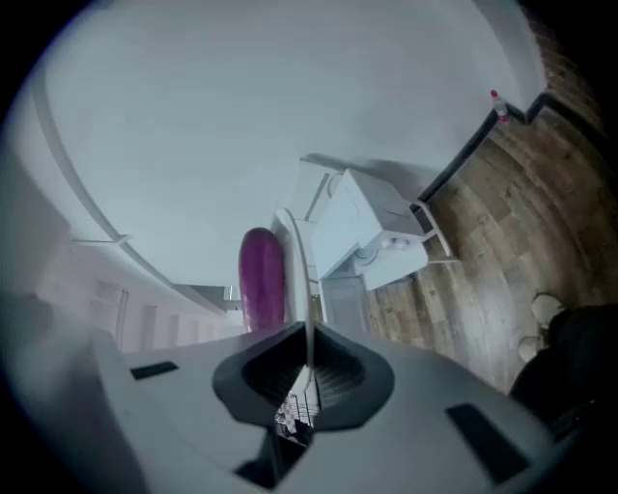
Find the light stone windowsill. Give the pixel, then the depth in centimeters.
Not found.
